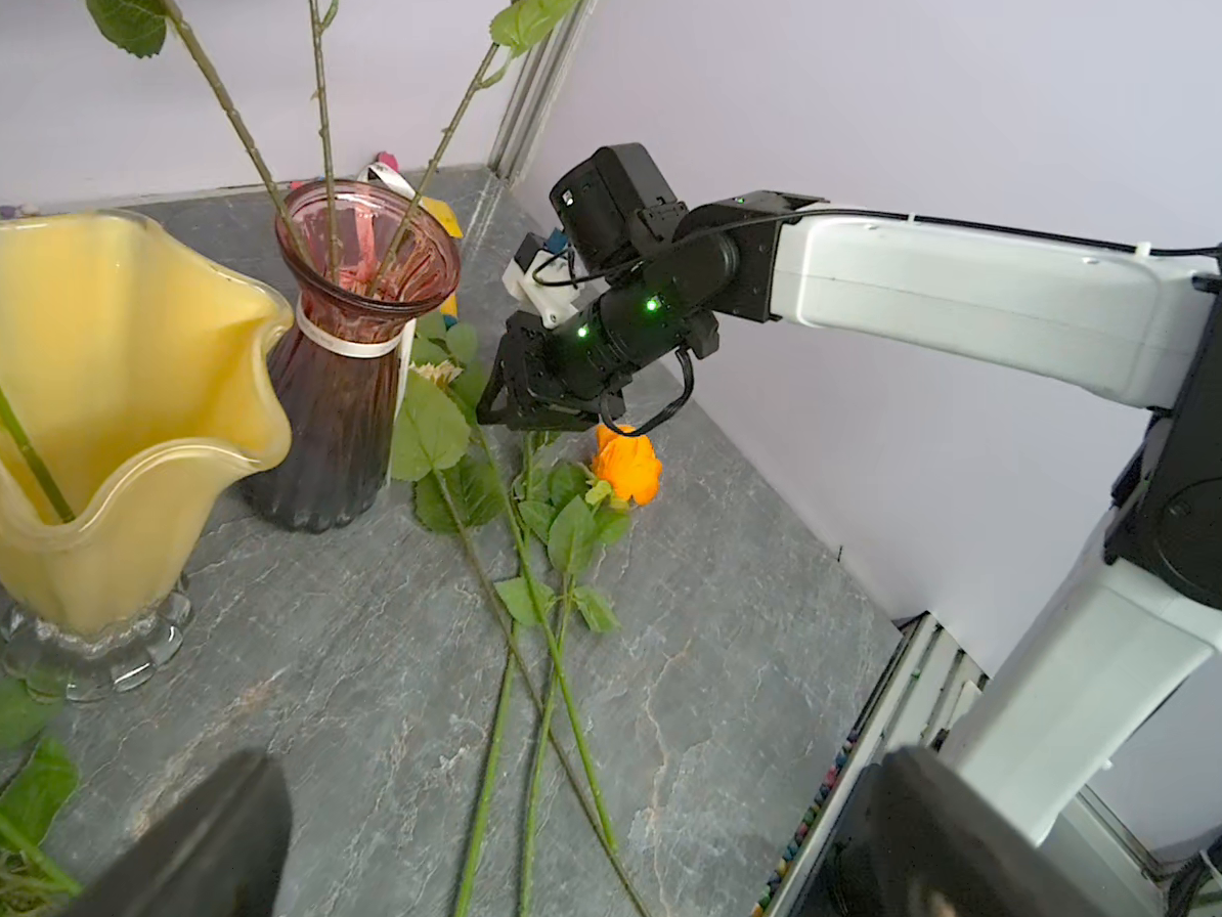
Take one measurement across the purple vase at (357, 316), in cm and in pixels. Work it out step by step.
Physical size ~ 22.2 cm
Opposite edges: (329, 528), (376, 185)
Size in pixels = sqrt((376 - 329)**2 + (528 - 185)**2) = 346 px
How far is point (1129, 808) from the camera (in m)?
0.651
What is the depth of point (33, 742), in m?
0.355
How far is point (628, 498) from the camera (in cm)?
60.6
